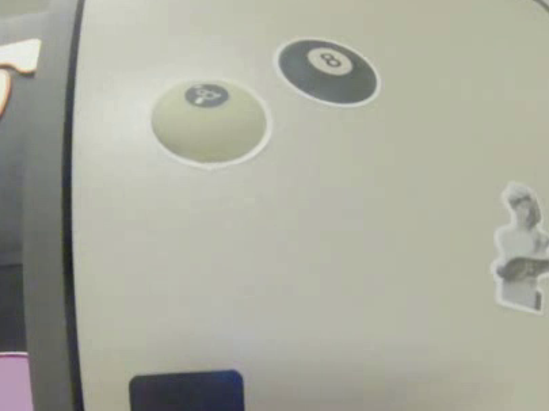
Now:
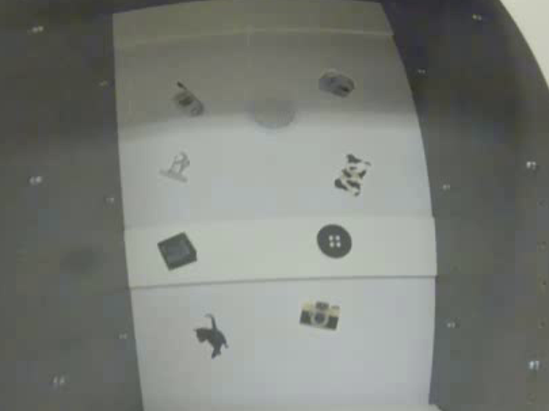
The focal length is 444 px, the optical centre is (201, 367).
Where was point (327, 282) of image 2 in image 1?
hidden
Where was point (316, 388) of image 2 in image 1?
out of view
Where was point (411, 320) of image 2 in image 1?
out of view
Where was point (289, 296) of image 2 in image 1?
out of view
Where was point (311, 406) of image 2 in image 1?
out of view
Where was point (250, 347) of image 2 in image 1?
out of view
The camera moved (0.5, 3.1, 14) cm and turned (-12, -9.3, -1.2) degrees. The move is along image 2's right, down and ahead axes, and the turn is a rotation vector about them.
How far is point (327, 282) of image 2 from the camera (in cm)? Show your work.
Same point in image 1: hidden, so can't triangulate
Depth by eye: about 45.1 cm
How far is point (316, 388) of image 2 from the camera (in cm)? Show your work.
Same point in image 1: out of view, so can't triangulate
Depth by eye: about 48.4 cm
